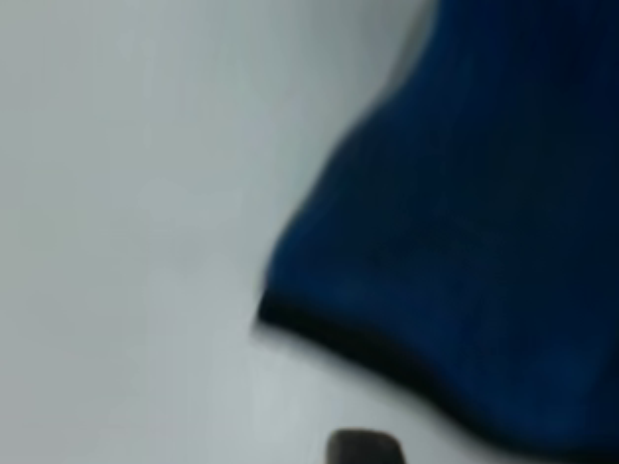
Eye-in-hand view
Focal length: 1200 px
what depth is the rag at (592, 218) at 22.3 cm.
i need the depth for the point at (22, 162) 22.6 cm.
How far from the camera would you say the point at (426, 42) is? 21.5 cm.
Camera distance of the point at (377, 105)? 21.9 cm.
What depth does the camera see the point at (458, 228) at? 22.5 cm.
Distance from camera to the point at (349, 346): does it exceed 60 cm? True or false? False.
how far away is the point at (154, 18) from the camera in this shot 21.2 cm.
